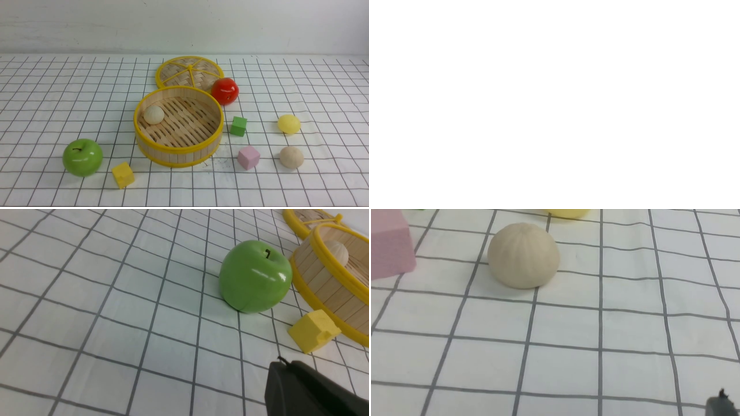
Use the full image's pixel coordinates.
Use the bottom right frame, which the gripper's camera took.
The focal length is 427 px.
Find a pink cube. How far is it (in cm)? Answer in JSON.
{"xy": [383, 244], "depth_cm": 29.5}
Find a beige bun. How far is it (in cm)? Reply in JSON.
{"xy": [524, 256], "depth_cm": 29.8}
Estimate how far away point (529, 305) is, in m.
0.31
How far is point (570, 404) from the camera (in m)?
0.26
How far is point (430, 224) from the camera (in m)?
0.37
